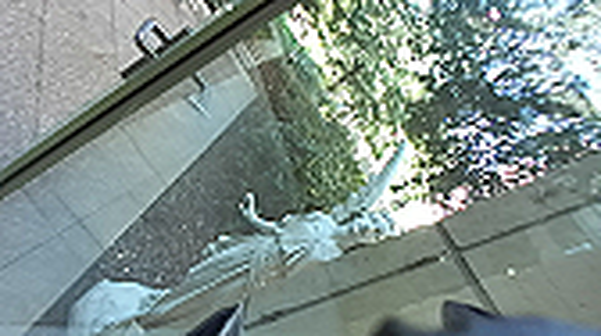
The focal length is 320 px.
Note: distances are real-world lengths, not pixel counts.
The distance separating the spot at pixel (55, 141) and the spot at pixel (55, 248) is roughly 332 mm.
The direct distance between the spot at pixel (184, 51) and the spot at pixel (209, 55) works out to 53 mm.
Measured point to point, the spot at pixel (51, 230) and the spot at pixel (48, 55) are 921 mm apart.
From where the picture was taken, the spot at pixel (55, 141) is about 868 mm away.
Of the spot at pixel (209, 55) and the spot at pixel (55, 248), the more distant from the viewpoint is the spot at pixel (55, 248).
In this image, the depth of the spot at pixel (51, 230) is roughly 962 mm.
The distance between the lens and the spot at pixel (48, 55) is 1439 mm.
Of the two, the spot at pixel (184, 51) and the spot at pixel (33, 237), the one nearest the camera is the spot at pixel (184, 51).
